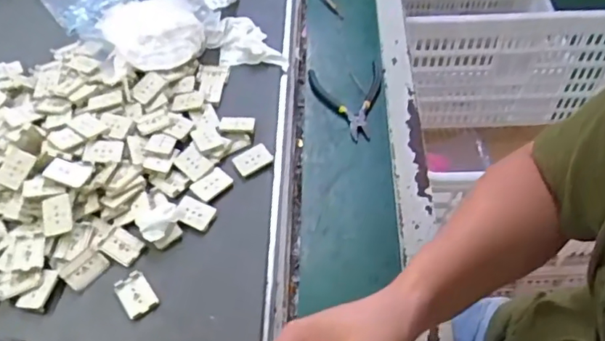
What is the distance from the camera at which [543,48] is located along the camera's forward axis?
40.40 inches

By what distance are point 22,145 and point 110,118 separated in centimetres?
8.7

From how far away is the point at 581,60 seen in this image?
41.88 inches

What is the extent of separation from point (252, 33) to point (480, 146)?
28.07 inches

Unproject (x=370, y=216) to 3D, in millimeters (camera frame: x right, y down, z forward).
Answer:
(71, 48, 563)

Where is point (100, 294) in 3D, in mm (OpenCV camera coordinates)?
(-180, 111, 485)

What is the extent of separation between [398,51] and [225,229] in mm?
364

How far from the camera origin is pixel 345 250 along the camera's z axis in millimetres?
535

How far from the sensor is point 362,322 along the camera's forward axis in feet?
1.132

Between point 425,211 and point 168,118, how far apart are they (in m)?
0.294

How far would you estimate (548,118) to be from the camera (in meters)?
1.177

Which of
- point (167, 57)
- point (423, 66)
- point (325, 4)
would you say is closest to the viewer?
point (167, 57)

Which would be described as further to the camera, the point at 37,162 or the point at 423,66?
the point at 423,66

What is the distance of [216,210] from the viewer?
52.8 centimetres

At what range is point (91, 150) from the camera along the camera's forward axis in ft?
1.808

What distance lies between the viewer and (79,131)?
1.828 feet

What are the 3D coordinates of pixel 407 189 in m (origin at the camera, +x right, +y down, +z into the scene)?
(0.114, 0.020, 0.578)

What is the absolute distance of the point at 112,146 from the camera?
553 millimetres

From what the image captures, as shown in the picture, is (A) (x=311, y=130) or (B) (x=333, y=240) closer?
(B) (x=333, y=240)

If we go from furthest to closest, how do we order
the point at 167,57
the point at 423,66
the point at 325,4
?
the point at 423,66 → the point at 325,4 → the point at 167,57

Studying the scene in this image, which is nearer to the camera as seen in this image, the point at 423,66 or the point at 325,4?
the point at 325,4

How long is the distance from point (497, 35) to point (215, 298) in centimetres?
78.3

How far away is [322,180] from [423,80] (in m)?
0.581
